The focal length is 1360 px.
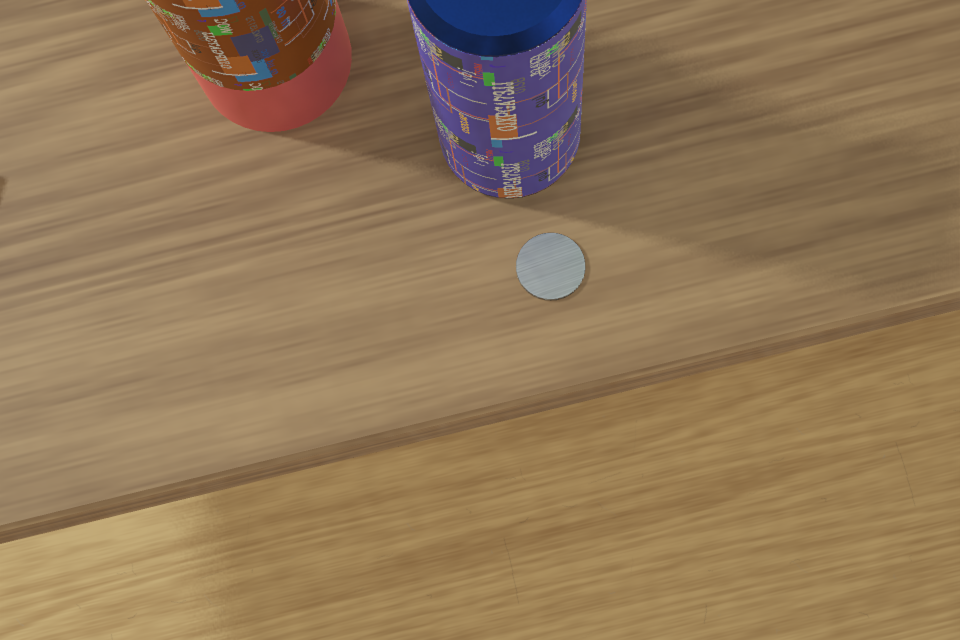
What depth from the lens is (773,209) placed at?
19.79 inches

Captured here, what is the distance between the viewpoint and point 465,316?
49.9 cm

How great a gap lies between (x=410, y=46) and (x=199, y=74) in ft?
0.284

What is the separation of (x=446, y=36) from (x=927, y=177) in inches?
8.40

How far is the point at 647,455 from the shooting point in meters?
1.161

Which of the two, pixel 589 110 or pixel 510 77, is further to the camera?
pixel 589 110

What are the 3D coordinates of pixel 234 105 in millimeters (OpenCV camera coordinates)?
(-90, -79, 499)

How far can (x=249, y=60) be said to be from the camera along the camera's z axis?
18.03 inches

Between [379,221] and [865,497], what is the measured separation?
2.470ft

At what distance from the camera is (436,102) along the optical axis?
44.6cm

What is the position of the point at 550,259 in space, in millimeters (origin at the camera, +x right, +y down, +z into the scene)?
(26, -22, 501)

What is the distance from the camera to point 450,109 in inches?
17.17

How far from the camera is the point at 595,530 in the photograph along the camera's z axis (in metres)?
1.149

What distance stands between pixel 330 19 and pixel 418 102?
55 millimetres

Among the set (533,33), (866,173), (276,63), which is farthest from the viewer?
(866,173)

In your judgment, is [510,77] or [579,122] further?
[579,122]

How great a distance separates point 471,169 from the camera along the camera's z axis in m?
0.484

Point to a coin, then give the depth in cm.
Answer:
(550, 266), 50.0 cm
